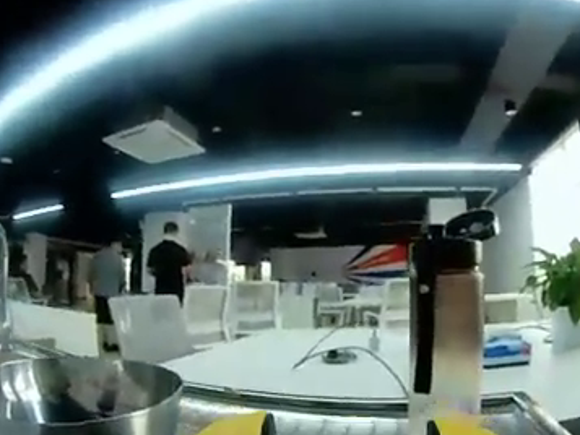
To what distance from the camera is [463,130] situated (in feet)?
12.44

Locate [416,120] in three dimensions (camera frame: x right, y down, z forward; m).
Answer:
(1.419, -1.153, 3.696)

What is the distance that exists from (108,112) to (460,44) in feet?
11.81

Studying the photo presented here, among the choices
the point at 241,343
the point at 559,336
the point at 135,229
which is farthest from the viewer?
the point at 135,229

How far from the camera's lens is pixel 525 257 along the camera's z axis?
13.636ft

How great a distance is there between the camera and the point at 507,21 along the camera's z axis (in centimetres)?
200.4

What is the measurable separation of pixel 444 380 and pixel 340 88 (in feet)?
10.93

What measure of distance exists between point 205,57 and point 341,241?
3.57m

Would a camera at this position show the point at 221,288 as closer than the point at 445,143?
Yes

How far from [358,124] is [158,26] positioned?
245.2 cm

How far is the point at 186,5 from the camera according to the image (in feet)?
7.04

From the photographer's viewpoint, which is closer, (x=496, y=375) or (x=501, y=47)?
(x=496, y=375)

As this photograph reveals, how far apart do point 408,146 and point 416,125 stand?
0.52 metres

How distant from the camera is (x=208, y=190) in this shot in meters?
5.16

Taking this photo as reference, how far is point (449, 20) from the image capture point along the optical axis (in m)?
2.16

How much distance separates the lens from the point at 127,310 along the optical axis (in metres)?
1.39

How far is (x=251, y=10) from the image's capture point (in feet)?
7.47

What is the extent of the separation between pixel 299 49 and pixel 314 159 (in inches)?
81.47

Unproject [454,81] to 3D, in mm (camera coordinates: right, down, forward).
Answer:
(1532, -1385, 2924)

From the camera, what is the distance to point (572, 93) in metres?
2.60

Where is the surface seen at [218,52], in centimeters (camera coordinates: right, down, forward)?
(-68.0, -144.0, 274.4)

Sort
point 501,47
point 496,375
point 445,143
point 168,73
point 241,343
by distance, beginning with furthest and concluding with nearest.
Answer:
point 445,143 > point 168,73 > point 501,47 > point 241,343 > point 496,375

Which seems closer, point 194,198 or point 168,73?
point 168,73
